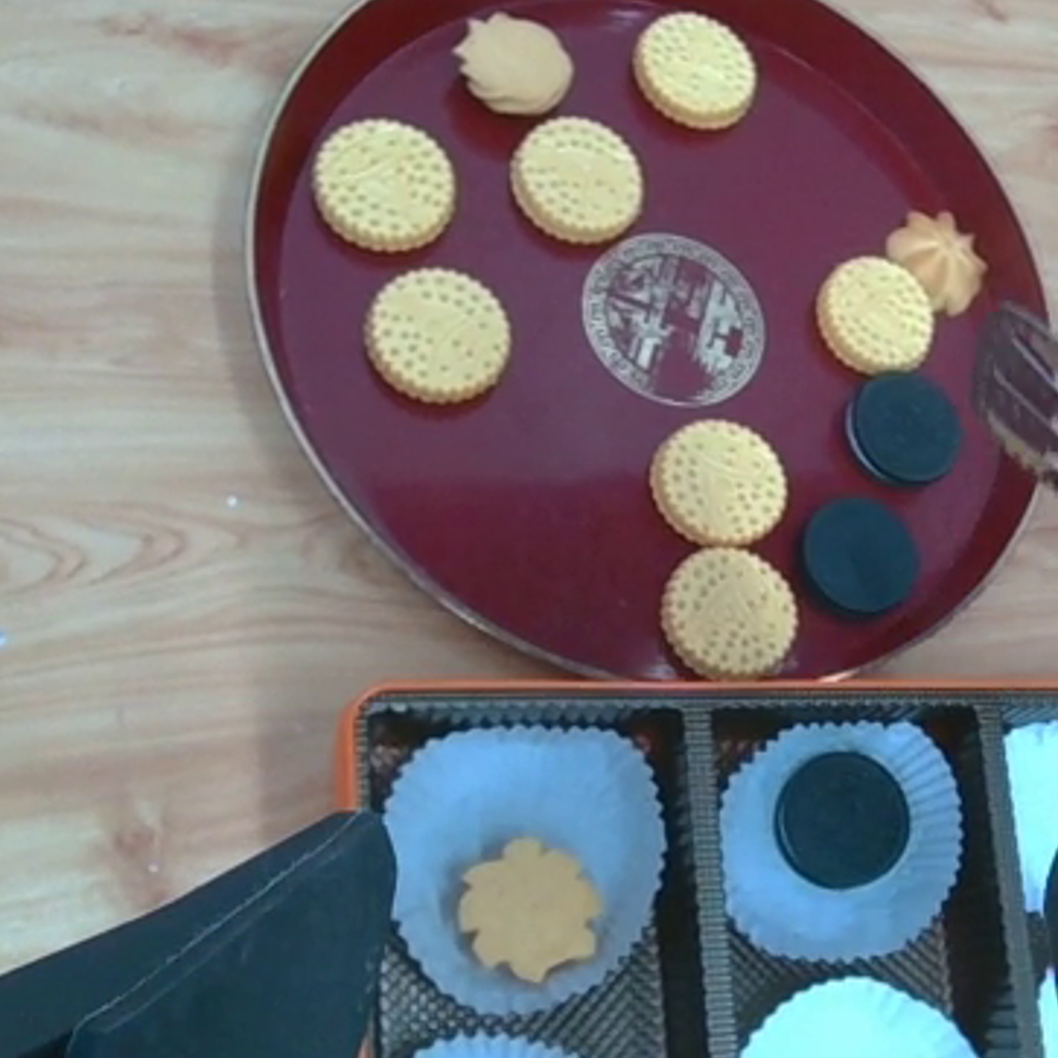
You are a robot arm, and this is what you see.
- camera depth of the golden cookie @ (383, 176) (millimetres): 434
- the black cookie @ (837, 808) physical width (millimetres): 47
- point-to-point distance the golden cookie @ (383, 176)–the dark red plate @ (665, 319) (millimetres): 110
